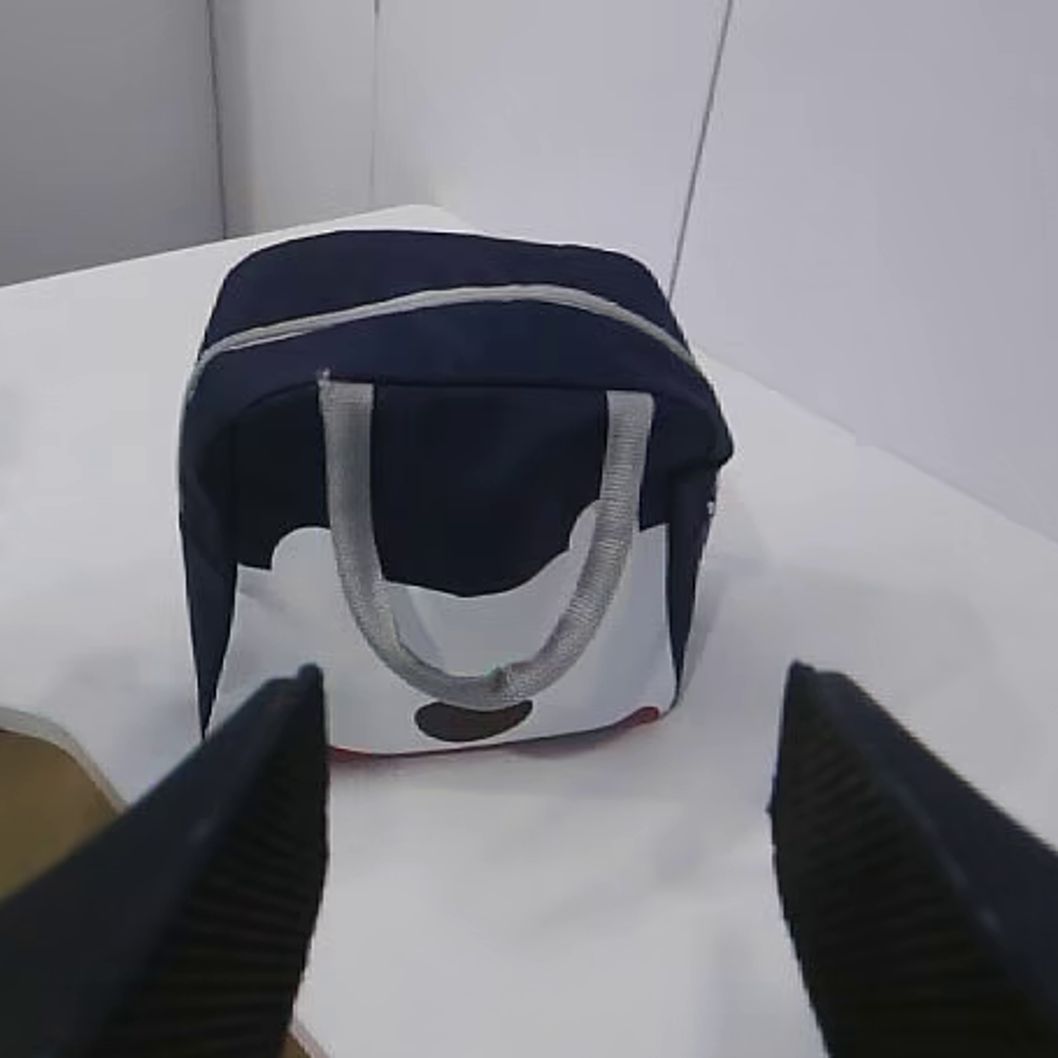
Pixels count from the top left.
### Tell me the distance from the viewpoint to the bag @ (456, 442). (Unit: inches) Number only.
17.3

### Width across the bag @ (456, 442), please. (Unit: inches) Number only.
9.5

